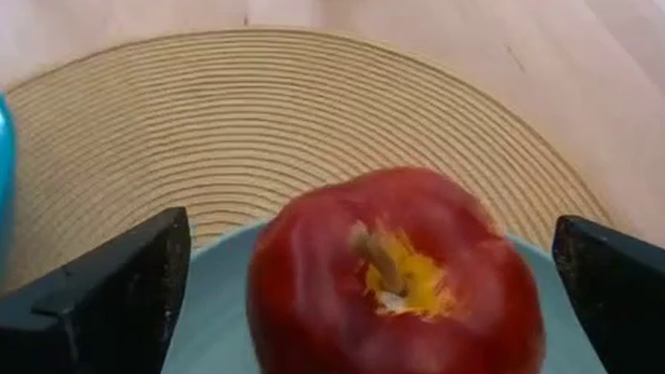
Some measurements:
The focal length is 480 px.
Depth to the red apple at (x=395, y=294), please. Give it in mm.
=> That's 98 mm.
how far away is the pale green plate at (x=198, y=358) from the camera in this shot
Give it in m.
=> About 0.156 m from the camera.
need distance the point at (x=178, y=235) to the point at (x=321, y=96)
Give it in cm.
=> Just about 17.8 cm.
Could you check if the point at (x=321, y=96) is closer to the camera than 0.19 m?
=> No
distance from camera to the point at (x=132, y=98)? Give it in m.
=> Somewhere near 0.257 m.
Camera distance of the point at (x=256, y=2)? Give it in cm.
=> Around 32.3 cm.
